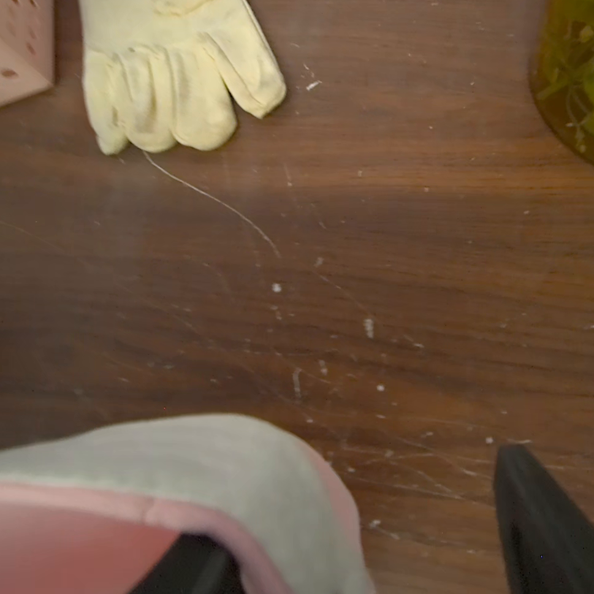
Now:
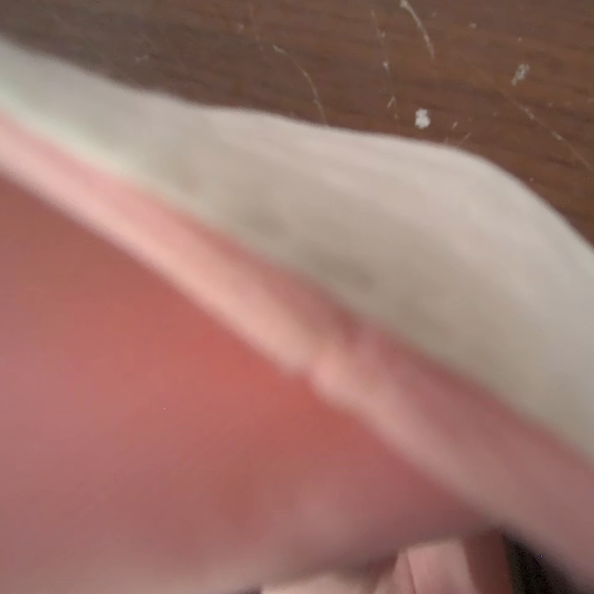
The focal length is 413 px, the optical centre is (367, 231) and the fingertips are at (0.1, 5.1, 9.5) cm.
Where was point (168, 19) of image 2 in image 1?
[148, 257]
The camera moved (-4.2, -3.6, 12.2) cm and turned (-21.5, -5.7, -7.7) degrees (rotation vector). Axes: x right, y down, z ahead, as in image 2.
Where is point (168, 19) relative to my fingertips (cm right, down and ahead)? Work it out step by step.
Match in image 1: (148, 257)
Lens distortion: small, but non-square pixels can throw off triangulation
Depth ≈ 13.1 cm
Right of the camera ≈ -6.4 cm
Down from the camera ≈ -6.3 cm
Offset = (right, down, depth) - fingertips = (-6.4, -6.3, 13.1) - (0.1, 5.1, 9.5) = (-6.5, -11.4, 3.6) cm
If I closed now, would that point be between the fingertips? no
